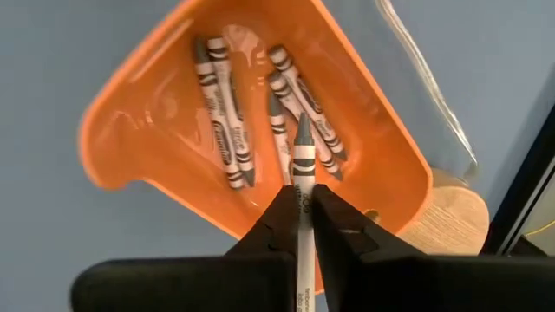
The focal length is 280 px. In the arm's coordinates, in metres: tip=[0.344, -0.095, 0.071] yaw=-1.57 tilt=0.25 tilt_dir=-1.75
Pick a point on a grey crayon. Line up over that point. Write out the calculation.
Grey crayon: pixel (303, 160)
Spot straight below the gripper: (265, 140)
Gap right in the picture ≈ -0.002 m
Gap up in the picture ≈ 0.019 m (measured parallel to the ground, though from here the point appears below the landing spot)
Picture right, in the arm's axes = (cos(yaw), sin(yaw)) = (cos(-1.57), sin(-1.57)) = (0.001, -1.000)
Picture up, in the arm's axes = (-sin(yaw), cos(yaw)) = (1.000, 0.001)
Move = gap right × picture right + gap up × picture up = -0.002 × (0.001, -1.000) + 0.019 × (1.000, 0.001) = (0.019, 0.002) m
Target = tip + move = (0.344, -0.095) + (0.019, 0.002) = (0.363, -0.093) m
Distance to move = √(0.019² + 0.002²) = 0.019 m
Lined up to begin with (within 0.02 m)? 0.019 < 0.02, so yes
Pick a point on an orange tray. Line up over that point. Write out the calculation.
Orange tray: pixel (121, 148)
Spot straight below the gripper: (265, 140)
Gap right in the picture ≈ -0.071 m
Gap up in the picture ≈ 0.015 m (measured parallel to the ground, though from here the point appears below the landing spot)
Picture right, in the arm's axes = (cos(yaw), sin(yaw)) = (cos(-1.57), sin(-1.57)) = (0.001, -1.000)
Picture up, in the arm's axes = (-sin(yaw), cos(yaw)) = (1.000, 0.001)
Move = gap right × picture right + gap up × picture up = -0.071 × (0.001, -1.000) + 0.015 × (1.000, 0.001) = (0.015, 0.071) m
Target = tip + move = (0.344, -0.095) + (0.015, 0.071) = (0.359, -0.024) m
Distance to move = √(0.015² + 0.071²) = 0.073 m
Lined up to begin with (within 0.02 m)? 0.073 ≥ 0.02, so no
